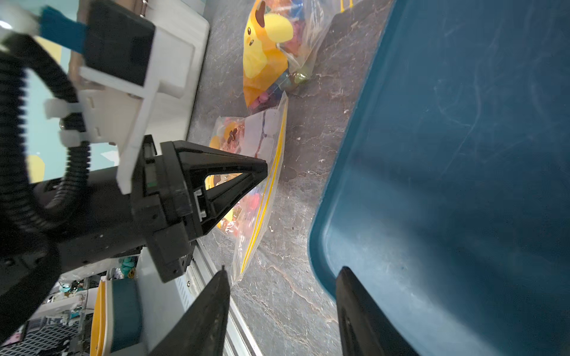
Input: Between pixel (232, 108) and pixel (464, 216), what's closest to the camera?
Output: Pixel (464, 216)
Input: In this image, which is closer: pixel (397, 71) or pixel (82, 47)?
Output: Pixel (82, 47)
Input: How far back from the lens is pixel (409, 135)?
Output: 5.5 inches
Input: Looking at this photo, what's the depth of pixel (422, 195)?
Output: 5.1 inches
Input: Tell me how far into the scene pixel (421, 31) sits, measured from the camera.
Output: 5.7 inches
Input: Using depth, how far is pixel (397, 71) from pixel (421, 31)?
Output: 1.1 inches
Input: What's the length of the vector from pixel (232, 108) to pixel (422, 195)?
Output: 12.1 inches
